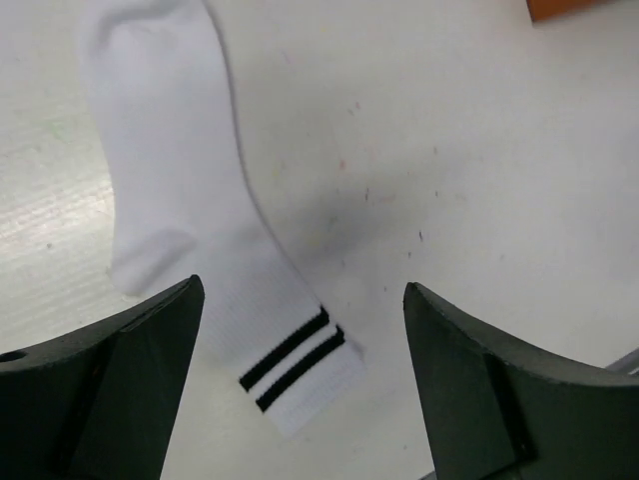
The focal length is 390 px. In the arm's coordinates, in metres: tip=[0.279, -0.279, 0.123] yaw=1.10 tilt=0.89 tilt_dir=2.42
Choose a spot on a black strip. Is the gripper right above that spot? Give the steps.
Black strip: pixel (314, 325)
Spot straight below the gripper: (259, 263)
Error right in the image ≈ 0.038 m
Error up in the image ≈ -0.044 m
Image right, in the arm's axes = (cos(yaw), sin(yaw)) = (cos(1.10), sin(1.10)) = (0.454, 0.891)
Image up, in the arm's axes = (-sin(yaw), cos(yaw)) = (-0.891, 0.454)
Move = error right × image right + error up × image up = 0.038 × (0.454, 0.891) + (-0.044) × (-0.891, 0.454) = (0.056, 0.014) m
Goal = tip + move = (0.279, -0.279) + (0.056, 0.014) = (0.335, -0.265) m
Length of the move = √(0.056² + 0.014²) = 0.058 m
Lined up (within 0.02 m)? 0.058 ≥ 0.02, so no
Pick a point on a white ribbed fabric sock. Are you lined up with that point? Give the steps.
White ribbed fabric sock: pixel (152, 59)
Spot straight below the gripper: (259, 263)
Error right in the image ≈ -0.066 m
Error up in the image ≈ 0.123 m
Image right, in the arm's axes = (cos(yaw), sin(yaw)) = (cos(1.10), sin(1.10)) = (0.454, 0.891)
Image up, in the arm's axes = (-sin(yaw), cos(yaw)) = (-0.891, 0.454)
Move = error right × image right + error up × image up = -0.066 × (0.454, 0.891) + 0.123 × (-0.891, 0.454) = (-0.140, -0.003) m
Goal = tip + move = (0.279, -0.279) + (-0.140, -0.003) = (0.139, -0.282) m
Length of the move = √((-0.140)² + (-0.003)²) = 0.140 m
Lined up (within 0.02 m)? 0.140 ≥ 0.02, so no
